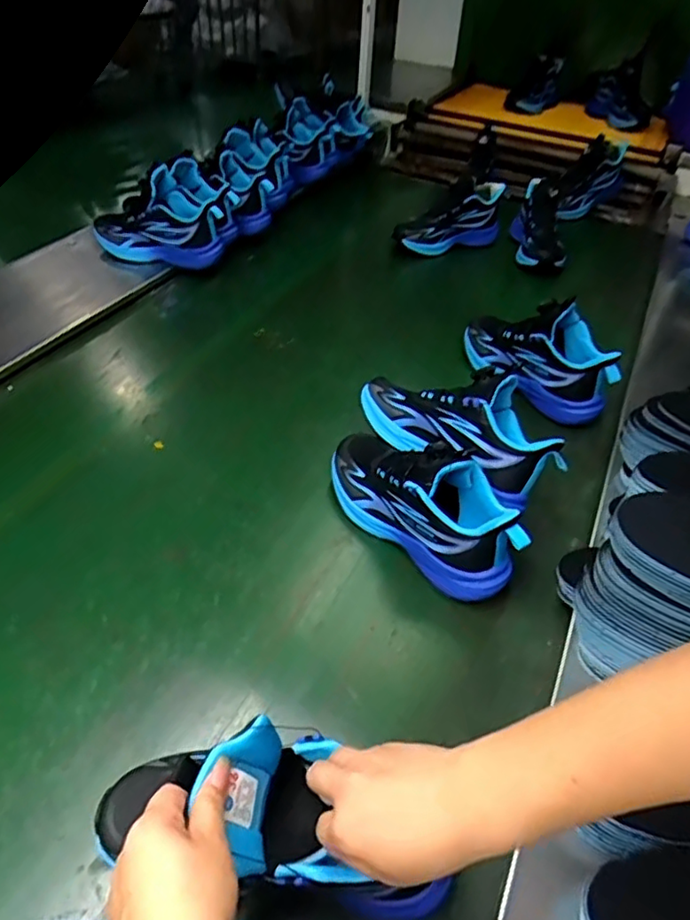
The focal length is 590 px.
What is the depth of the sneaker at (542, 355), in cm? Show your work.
Opposite edges: (468, 325), (601, 412)
Physical size across the view ≈ 22.4 cm
Apparent size = √((601 − 468)² + (412 − 325)²) = 159 px
Depth = focal length × physical size ÷ apparent size = 590 × 22.4 ÷ 159 = 83.1 cm
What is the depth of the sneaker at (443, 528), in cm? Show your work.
Opposite edges: (342, 440), (512, 574)
Physical size across the view ≈ 23.5 cm
Apparent size = √((512 − 342)² + (574 − 440)²) = 216 px
Depth = focal length × physical size ÷ apparent size = 590 × 23.5 ÷ 216 = 64.2 cm
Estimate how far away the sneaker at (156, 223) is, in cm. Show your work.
Opposite edges: (92, 228), (236, 228)
Physical size across the view ≈ 24.6 cm
Apparent size = 236 − 92 = 144 px
Depth = focal length × physical size ÷ apparent size = 590 × 24.6 ÷ 144 = 100.8 cm
